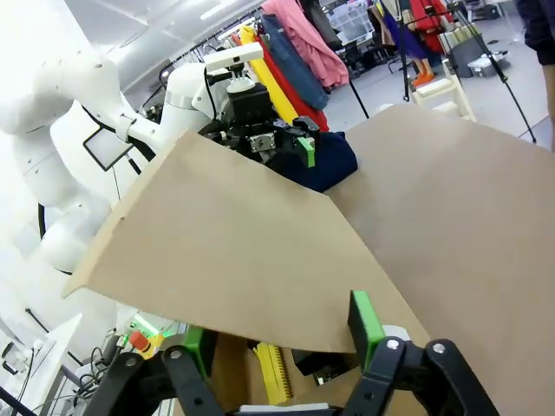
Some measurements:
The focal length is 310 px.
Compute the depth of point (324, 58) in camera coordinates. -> approximately 1675 mm
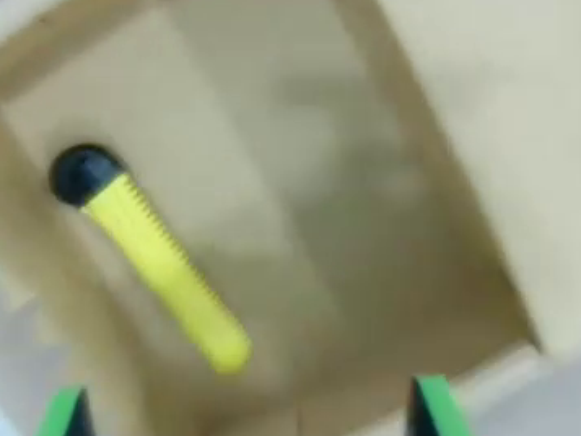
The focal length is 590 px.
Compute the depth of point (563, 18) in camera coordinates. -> approximately 203 mm
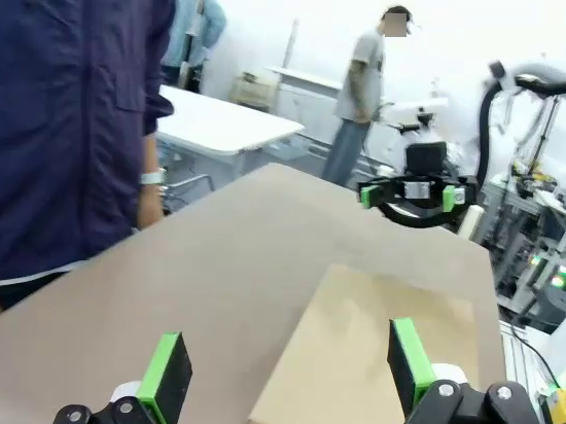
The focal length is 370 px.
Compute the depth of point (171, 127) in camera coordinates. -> approximately 1055 mm
